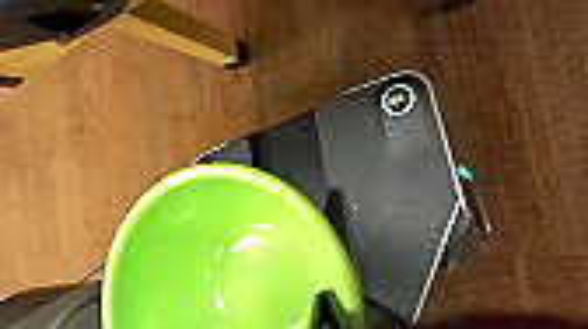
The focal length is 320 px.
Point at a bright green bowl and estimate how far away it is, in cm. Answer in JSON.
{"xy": [229, 253], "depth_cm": 17.2}
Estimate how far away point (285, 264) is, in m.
0.163
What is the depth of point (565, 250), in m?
0.665
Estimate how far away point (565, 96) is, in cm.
65.8
